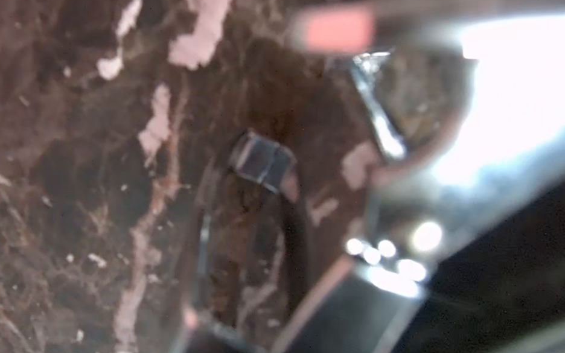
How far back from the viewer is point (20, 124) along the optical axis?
0.253 feet

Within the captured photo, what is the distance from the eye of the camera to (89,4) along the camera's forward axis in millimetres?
66

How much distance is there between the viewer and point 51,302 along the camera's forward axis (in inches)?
3.89

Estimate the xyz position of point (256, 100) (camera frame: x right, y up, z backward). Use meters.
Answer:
(-0.005, 0.012, -0.071)

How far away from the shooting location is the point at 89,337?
0.103 meters

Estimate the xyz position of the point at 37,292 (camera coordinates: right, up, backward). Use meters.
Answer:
(-0.063, -0.028, -0.098)

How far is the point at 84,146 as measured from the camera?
0.256ft

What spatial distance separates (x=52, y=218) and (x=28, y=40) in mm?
37

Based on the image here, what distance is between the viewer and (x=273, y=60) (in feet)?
0.222

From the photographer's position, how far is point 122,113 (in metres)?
0.074

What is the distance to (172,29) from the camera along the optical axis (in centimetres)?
6.7

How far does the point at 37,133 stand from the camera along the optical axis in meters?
0.078

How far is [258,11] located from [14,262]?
0.269 feet

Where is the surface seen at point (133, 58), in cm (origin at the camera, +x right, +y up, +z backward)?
(-2.6, 1.9, -6.9)

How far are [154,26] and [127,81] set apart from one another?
1.1cm

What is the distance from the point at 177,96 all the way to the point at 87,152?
23mm

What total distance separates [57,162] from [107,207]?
0.013m
